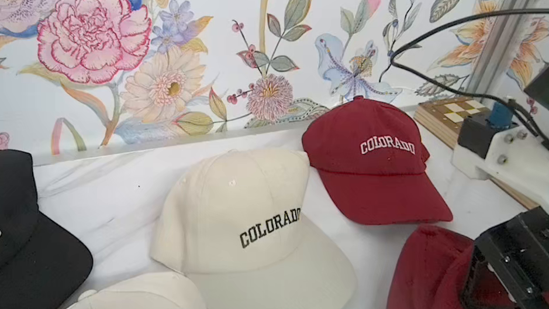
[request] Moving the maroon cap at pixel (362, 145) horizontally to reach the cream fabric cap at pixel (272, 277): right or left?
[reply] left
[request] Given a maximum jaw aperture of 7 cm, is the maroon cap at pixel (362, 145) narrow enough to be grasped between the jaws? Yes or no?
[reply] no
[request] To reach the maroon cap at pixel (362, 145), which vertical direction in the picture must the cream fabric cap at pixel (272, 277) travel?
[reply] up
